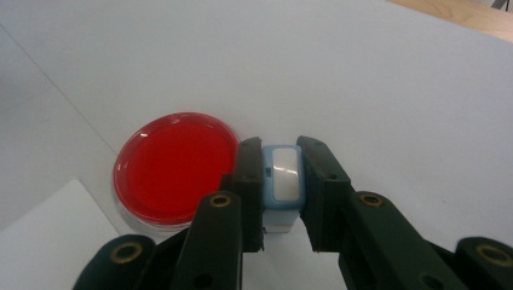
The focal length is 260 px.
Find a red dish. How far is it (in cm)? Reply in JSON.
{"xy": [177, 156], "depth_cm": 16.0}
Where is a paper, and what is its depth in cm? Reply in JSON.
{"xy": [52, 242], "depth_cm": 14.6}
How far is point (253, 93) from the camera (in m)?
0.206
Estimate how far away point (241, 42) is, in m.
0.245
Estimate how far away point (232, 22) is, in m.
0.267
